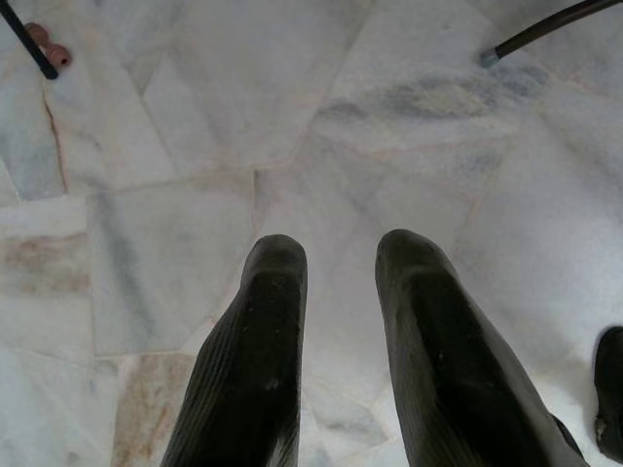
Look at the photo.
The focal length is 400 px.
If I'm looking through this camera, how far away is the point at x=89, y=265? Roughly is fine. 0.75 meters
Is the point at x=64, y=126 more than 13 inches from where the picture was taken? yep
